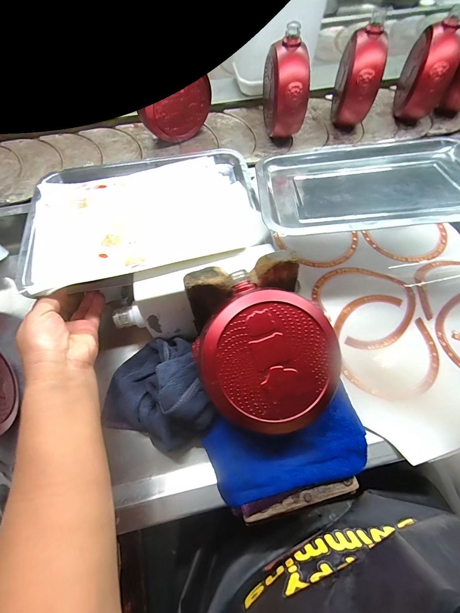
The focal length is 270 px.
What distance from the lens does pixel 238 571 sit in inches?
11.57

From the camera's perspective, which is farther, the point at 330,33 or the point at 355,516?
the point at 330,33

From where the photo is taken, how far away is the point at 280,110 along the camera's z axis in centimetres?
48.3

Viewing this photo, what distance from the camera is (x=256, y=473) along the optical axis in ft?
0.87

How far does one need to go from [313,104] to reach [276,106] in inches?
7.85

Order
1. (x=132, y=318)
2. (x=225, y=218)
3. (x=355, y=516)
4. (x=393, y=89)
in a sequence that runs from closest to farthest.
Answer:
(x=355, y=516)
(x=132, y=318)
(x=225, y=218)
(x=393, y=89)

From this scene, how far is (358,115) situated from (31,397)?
678mm

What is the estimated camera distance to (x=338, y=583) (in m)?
0.16

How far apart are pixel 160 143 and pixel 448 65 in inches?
21.04

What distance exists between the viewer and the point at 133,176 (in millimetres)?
478

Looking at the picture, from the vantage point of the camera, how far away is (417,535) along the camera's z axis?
17.6cm

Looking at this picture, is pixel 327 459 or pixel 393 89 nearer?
pixel 327 459

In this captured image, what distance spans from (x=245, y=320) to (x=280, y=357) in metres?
0.05

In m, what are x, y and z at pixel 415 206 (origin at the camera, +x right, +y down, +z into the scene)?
(0.228, -0.123, 0.337)

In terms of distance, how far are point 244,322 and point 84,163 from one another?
1.657 feet

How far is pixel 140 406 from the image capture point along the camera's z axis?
31.4 centimetres

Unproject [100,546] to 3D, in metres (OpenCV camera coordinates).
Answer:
(-0.102, 0.188, 0.214)

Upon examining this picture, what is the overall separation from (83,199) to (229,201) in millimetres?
240

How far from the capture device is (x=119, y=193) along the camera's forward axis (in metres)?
0.46

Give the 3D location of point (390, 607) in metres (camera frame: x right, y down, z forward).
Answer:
(0.076, 0.143, 0.130)

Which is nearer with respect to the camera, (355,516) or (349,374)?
(355,516)

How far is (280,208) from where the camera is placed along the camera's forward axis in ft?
1.18

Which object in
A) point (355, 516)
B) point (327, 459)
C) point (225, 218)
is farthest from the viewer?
point (225, 218)
